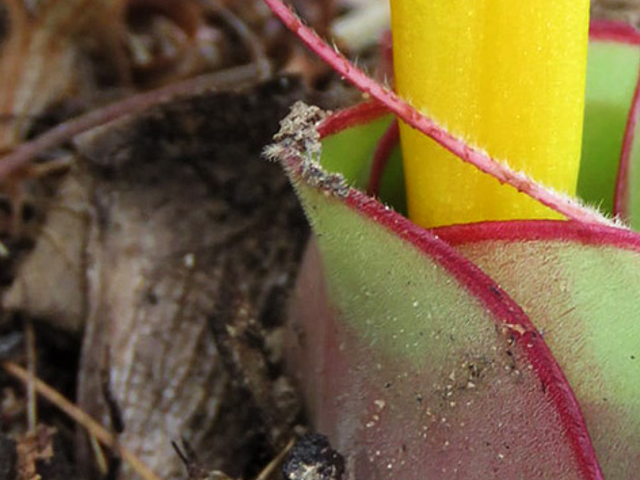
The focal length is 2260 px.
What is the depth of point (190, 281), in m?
0.126
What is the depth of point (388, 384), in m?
0.105
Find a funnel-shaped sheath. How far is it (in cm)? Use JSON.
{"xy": [566, 425], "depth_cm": 9.9}
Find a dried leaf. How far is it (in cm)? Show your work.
Pixel: (179, 271)
Edge pixels: (149, 467), (205, 102)
Span in pixels = √((205 - 149)² + (467 - 102)²) = 369 px
Real span ≈ 2.1 cm
Distance = focal length · real span / span in pixels = 2260 · 2.1 / 369 = 12.9 cm
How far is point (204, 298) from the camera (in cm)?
12.5
